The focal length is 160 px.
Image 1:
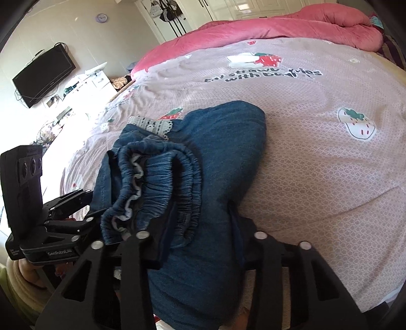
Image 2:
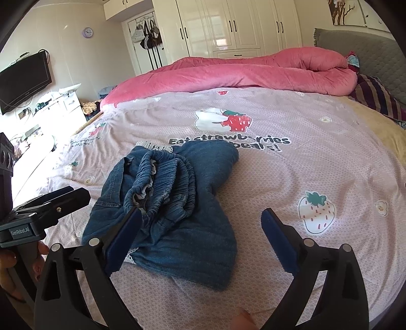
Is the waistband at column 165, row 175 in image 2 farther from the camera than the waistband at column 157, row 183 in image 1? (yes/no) yes
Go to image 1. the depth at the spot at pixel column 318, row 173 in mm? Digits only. 99
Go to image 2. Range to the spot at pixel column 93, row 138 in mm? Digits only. 497
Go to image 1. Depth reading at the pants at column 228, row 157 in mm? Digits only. 123
